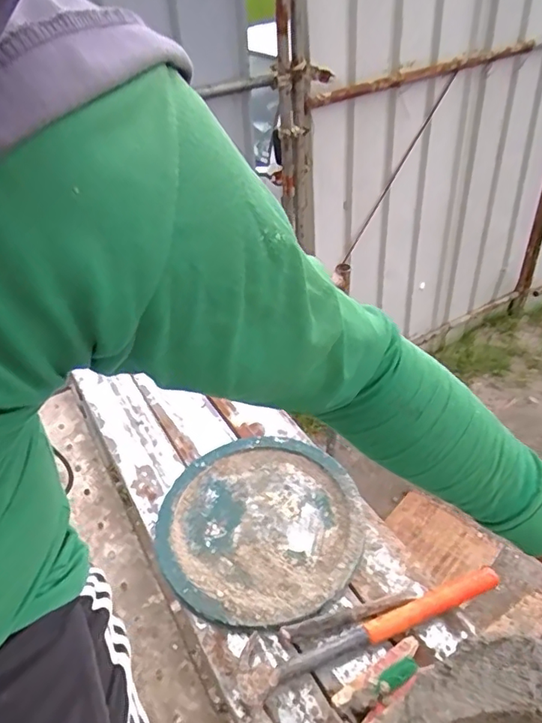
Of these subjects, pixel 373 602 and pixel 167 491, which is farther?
pixel 167 491

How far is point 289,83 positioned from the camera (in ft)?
6.940

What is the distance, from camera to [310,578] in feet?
2.276

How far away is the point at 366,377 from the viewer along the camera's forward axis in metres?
0.363

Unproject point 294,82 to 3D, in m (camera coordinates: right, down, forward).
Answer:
(0.094, -1.129, 2.126)

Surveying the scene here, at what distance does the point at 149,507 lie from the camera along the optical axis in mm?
811

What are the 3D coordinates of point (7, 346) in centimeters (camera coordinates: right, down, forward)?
(-8.9, -0.5, 17.7)

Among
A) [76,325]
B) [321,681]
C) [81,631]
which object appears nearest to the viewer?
[76,325]

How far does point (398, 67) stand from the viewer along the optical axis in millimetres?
2527

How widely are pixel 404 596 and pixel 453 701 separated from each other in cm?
16.6

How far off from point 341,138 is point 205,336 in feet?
8.433

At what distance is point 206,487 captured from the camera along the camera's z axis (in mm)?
817

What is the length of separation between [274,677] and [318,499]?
0.837 ft

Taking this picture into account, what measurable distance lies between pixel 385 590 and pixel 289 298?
0.554m

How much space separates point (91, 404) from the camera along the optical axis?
986 millimetres

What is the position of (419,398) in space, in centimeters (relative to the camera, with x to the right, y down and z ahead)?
(11.0, 2.8, 38.8)

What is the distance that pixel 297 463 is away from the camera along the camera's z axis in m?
0.835

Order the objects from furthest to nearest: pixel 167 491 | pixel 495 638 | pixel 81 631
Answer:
pixel 167 491 > pixel 495 638 > pixel 81 631

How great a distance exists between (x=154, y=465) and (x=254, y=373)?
0.631m

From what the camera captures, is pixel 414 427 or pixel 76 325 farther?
pixel 414 427

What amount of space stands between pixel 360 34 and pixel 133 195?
2.750 meters

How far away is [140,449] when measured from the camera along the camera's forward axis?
0.900 m
